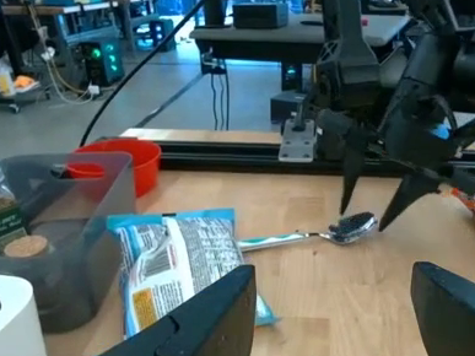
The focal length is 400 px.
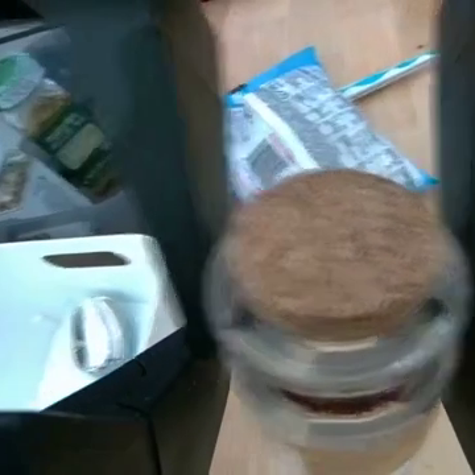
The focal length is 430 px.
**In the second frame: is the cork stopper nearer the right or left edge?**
Right

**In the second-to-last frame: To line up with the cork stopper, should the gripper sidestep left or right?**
Left

